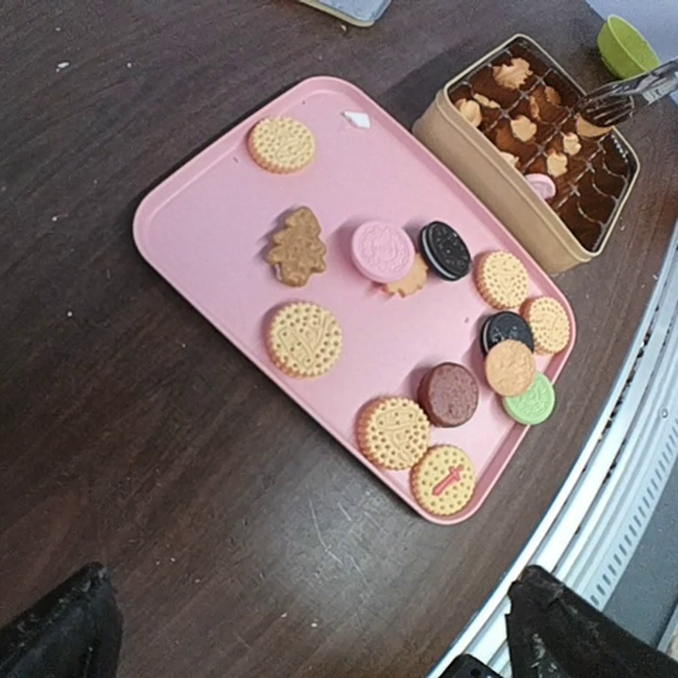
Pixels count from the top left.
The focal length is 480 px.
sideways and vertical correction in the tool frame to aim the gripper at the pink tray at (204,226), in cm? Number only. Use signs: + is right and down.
-7.3, -3.9
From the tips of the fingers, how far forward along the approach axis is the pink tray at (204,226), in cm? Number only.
24.4
